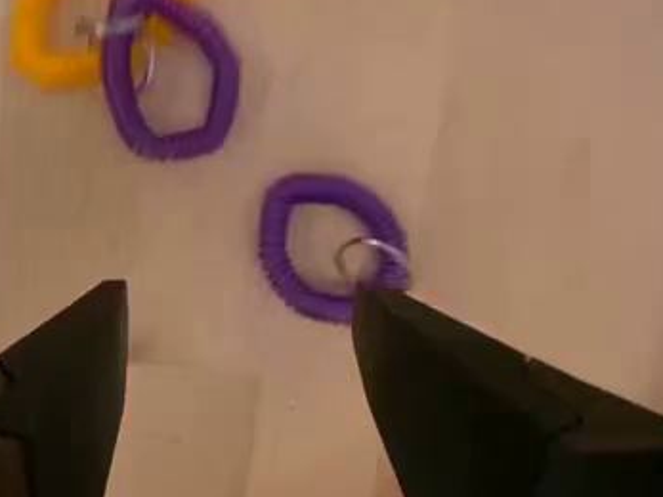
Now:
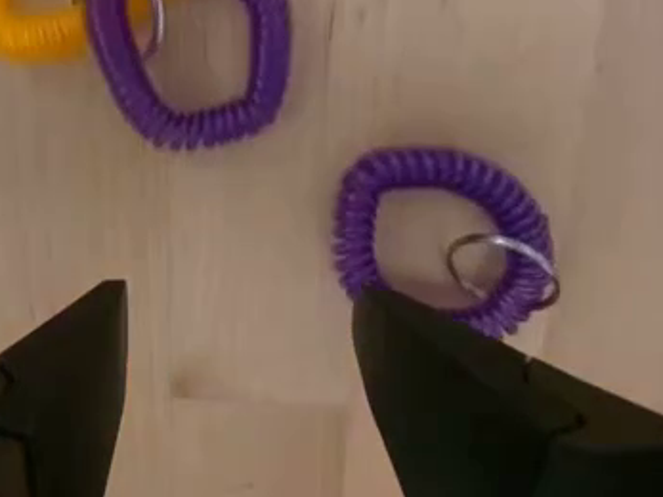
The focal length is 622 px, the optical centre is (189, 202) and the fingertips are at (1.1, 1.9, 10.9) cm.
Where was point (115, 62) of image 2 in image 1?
[117, 93]
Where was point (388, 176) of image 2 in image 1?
[299, 193]
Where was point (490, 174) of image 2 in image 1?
[367, 196]
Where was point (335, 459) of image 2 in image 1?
[249, 421]
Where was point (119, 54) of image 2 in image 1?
[120, 87]
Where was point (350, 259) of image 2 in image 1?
[271, 255]
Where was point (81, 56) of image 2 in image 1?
[92, 86]
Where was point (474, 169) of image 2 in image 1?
[357, 191]
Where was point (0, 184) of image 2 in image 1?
[14, 176]
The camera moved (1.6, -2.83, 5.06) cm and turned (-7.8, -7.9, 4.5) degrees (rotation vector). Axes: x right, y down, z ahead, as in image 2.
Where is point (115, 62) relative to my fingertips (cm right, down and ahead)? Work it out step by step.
In image 1: (117, 93)
Lens distortion: small
Corrected for the turn = (117, 93) rotated by (7.8, 7.9, -4.5) degrees = (190, 7)
Disparity in x = 190 - 115 = 75 px
Pixels from centre = 190 - 189 = 1 px
Depth = (focal length * move right - pixels from centre * move ahead) / disparity = (622 * 1.6 - 1 * 5.06) / 75 = (995.2 - 5.06) / 75 = 990.14 / 75 = 13.2 cm
Right of the camera = (x - centre x) * depth / focal length = (115 - 189) * 13.2 / 622 = -1.6 cm
Down from the camera = (y - centre y) * depth / focal length = (62 - 202) * 13.2 / 622 = -3.0 cm
Offset = (right, down, depth) - fingertips = (-1.6, -3.0, 13.2) - (1.1, 1.9, 10.9) = (-2.7, -4.9, 2.3) cm
Between the fingers? no
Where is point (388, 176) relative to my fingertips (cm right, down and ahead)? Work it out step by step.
In image 1: (299, 193)
Lens distortion: small
Corrected for the turn = (299, 193) rotated by (7.8, 7.9, -4.5) degrees = (388, 93)
Disparity in y = 93 - 176 = -83 px
Pixels from centre = 93 - 202 = -109 px
Depth = (focal length * move down - pixels from centre * move ahead) / disparity = (622 * (-2.83) - (-109) * 5.06) / (-83) = (-1760.26 - (-551.54)) / (-83) = -1208.72 / (-83) = 14.6 cm
Right of the camera = (x - centre x) * depth / focal length = (388 - 189) * 14.6 / 622 = 4.7 cm
Down from the camera = (y - centre y) * depth / focal length = (176 - 202) * 14.6 / 622 = -0.6 cm
Offset = (right, down, depth) - fingertips = (4.7, -0.6, 14.6) - (1.1, 1.9, 10.9) = (3.6, -2.5, 3.7) cm
Between the fingers? no
